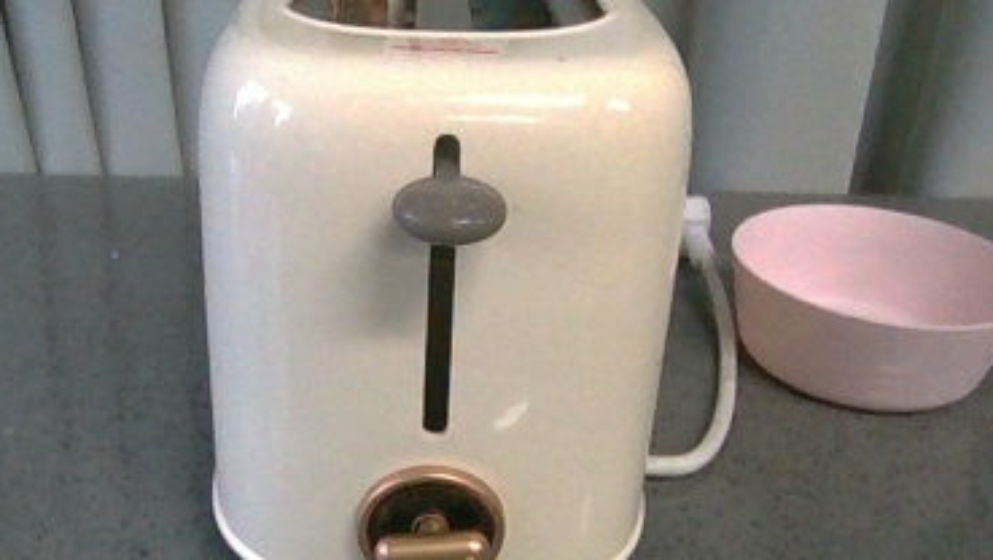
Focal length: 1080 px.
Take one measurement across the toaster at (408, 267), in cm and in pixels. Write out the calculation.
True size ≈ 11.9 cm
Edge pixels: (205, 267), (674, 267)
Size in pixels = 674 - 205 = 469 px
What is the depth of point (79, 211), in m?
0.59
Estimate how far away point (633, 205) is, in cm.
25.5
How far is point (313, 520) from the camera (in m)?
0.29
